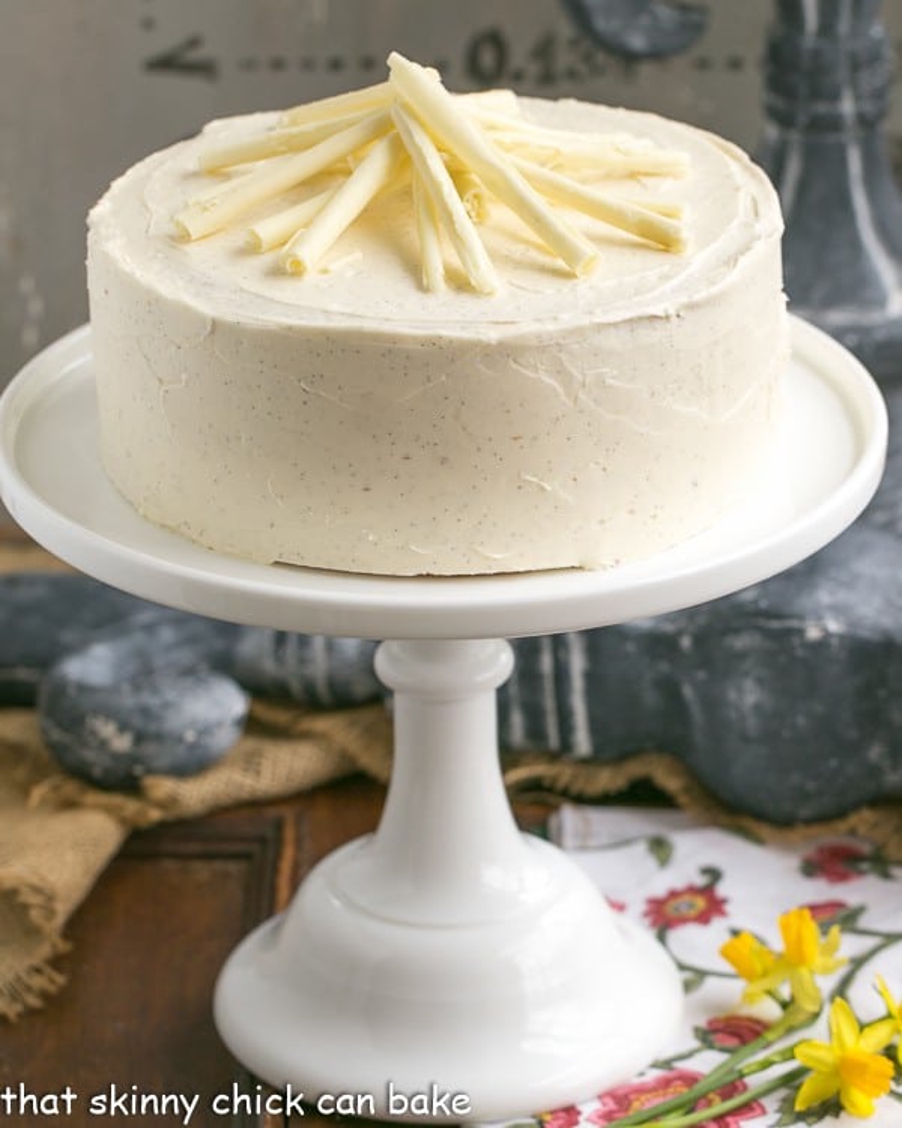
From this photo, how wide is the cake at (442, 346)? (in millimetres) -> Probably around 205 millimetres.
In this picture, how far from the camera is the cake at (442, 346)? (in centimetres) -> The depth is 88.6 centimetres.
